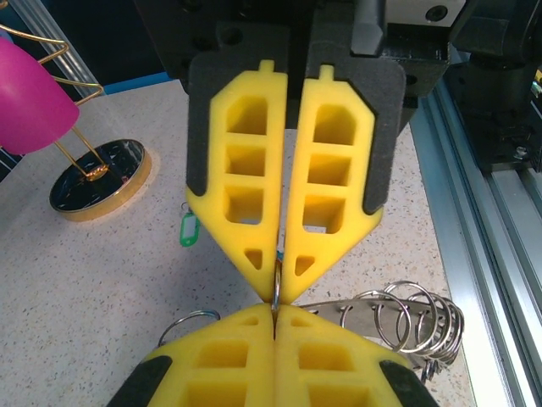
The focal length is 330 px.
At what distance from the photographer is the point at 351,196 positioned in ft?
0.282

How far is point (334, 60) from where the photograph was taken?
3.31 inches

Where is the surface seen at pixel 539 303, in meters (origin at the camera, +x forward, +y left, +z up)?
(0.242, -0.199, -0.075)

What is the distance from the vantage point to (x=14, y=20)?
2.140 feet

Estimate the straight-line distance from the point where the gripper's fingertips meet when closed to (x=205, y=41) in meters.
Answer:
0.088

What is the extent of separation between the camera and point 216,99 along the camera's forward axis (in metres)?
0.086

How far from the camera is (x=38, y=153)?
2.084 ft

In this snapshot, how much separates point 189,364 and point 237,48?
0.076 metres

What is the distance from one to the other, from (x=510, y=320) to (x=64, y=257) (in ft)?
1.567

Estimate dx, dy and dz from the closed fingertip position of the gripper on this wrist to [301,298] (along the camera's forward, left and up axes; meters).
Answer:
(0.203, -0.026, -0.051)

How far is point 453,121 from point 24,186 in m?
0.673

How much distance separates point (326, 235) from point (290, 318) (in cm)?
2.3

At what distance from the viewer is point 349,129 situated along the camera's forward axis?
8.8cm

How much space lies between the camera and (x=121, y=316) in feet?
1.104

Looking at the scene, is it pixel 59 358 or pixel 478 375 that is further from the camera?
pixel 59 358

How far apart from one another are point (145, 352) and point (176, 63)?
0.278m

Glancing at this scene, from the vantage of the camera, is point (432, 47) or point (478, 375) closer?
point (432, 47)

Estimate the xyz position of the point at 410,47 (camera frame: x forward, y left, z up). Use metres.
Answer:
(0.109, -0.047, 0.052)

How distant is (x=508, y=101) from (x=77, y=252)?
53.1 cm

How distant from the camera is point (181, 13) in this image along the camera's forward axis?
93 mm

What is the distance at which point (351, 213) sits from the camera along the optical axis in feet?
0.283

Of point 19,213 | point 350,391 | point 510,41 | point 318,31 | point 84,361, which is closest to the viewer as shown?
point 350,391

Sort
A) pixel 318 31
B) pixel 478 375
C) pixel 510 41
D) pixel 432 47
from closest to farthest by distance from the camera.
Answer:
pixel 318 31 < pixel 432 47 < pixel 478 375 < pixel 510 41

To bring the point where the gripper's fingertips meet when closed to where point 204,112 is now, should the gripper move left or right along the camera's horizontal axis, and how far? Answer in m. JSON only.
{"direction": "left", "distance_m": 0.019}

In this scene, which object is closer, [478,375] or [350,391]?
[350,391]

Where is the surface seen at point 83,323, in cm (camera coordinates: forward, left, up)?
(34.3, 19.7, -12.6)

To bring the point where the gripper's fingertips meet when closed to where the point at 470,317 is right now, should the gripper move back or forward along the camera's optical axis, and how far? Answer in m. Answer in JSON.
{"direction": "forward", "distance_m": 0.158}
